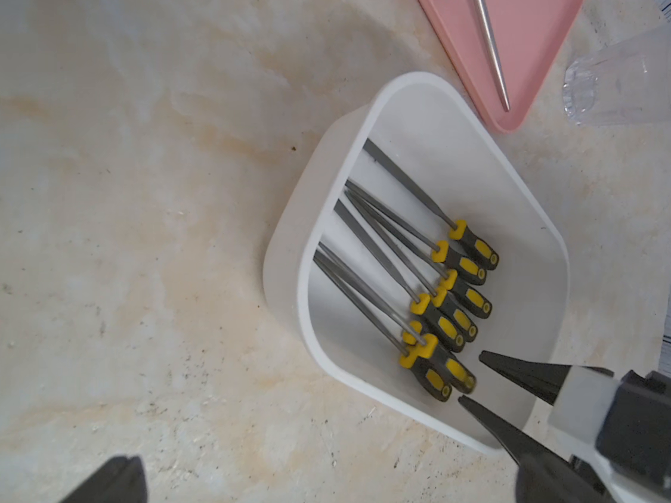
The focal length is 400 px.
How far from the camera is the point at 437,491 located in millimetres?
361

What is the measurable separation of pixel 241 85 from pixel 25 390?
0.572ft

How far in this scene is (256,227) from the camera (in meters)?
0.23

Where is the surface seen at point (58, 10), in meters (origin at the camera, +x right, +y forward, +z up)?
(-0.122, 0.166, 0.099)

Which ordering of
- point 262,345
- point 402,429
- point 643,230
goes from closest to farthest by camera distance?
point 262,345 → point 402,429 → point 643,230

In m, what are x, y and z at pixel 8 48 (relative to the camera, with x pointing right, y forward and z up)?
(-0.137, 0.157, 0.079)

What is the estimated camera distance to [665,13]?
0.61 metres

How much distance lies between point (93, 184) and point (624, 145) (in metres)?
0.61

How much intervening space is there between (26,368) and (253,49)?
18.6 centimetres

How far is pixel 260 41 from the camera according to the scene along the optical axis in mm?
223

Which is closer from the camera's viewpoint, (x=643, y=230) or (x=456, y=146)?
(x=456, y=146)

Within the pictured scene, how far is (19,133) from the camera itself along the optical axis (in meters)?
0.16

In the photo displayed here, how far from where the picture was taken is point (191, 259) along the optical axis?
21.2cm

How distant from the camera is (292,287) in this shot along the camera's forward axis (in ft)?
0.60

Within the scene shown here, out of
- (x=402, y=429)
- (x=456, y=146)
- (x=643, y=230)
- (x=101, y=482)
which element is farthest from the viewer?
(x=643, y=230)

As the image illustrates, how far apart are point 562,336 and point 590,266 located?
96 millimetres

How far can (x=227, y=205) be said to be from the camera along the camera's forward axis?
221 mm

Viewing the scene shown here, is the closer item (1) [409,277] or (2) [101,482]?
(2) [101,482]

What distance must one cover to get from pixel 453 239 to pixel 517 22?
0.655 ft

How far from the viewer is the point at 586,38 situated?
0.45 metres

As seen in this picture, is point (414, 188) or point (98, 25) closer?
point (98, 25)

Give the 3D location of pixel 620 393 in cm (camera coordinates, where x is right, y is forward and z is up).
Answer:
(12.2, 18.0, -5.7)

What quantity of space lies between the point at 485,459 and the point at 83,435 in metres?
0.36
